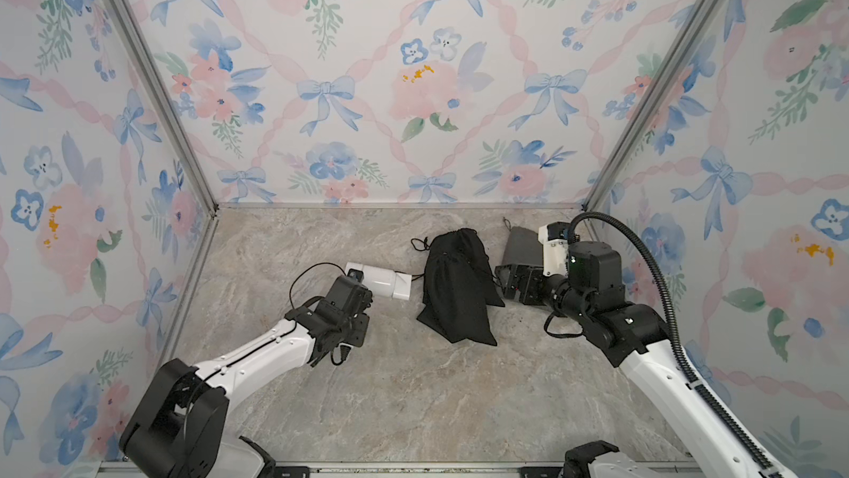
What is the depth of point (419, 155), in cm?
112.2
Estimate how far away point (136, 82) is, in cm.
90.0
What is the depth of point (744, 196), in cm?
74.0
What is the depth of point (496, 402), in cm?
86.3
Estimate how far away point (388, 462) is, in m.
0.79
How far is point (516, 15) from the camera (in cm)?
84.7
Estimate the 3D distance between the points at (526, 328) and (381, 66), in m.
0.72
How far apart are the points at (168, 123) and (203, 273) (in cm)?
39.4
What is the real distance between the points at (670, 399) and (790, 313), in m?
0.39
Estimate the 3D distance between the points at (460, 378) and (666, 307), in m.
0.50
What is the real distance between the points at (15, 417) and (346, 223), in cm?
81.2
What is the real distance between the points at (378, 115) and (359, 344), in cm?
59.0
